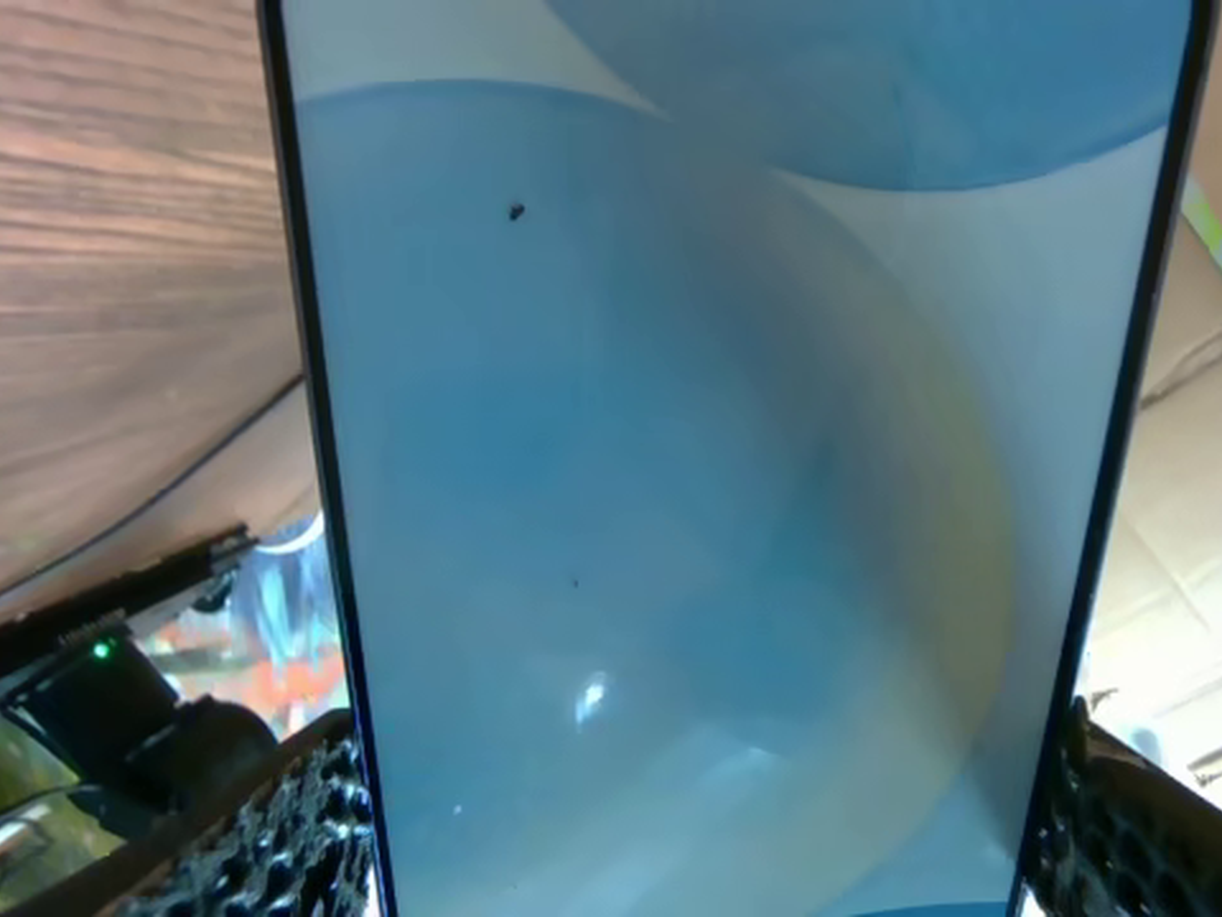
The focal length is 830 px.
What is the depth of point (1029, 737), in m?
0.086
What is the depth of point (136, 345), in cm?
31.2
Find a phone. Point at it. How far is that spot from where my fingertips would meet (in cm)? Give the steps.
Where the fingertips would meet: at (715, 752), depth: about 9.5 cm
Phone: at (729, 250), depth: about 7.1 cm
Ahead = object depth - fingertip depth = 7.1 - 9.5 = -2.4 cm
Right of the fingertips: about 0.1 cm
Down from the fingertips: about -5.2 cm
Straight-line distance = sqrt(ahead^2 + right^2 + down^2) = sqrt((-2.4)^2 + 0.1^2 + (-5.2)^2) = 5.7 cm
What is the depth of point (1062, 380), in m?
0.074
